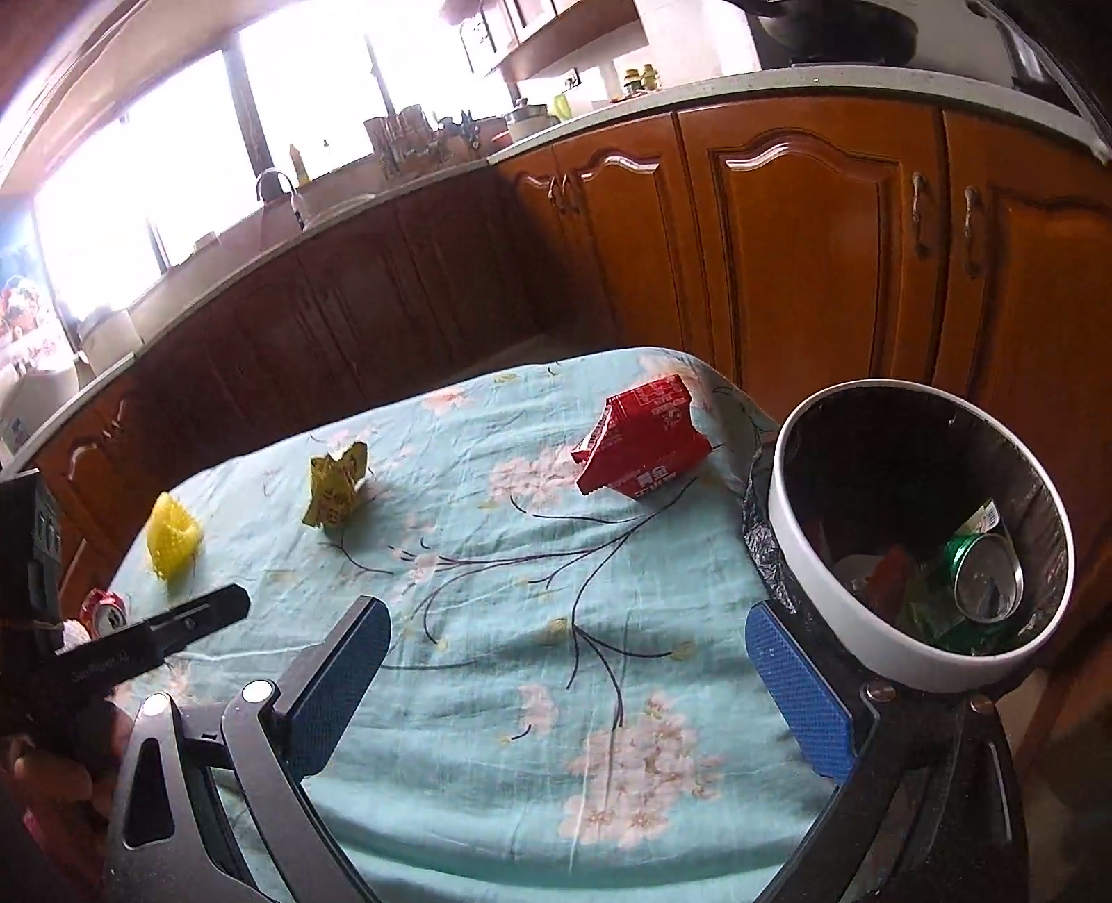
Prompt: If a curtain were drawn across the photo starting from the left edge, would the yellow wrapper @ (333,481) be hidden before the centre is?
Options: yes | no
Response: yes

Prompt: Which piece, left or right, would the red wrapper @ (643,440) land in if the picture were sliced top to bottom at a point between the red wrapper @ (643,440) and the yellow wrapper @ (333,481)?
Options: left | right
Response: right

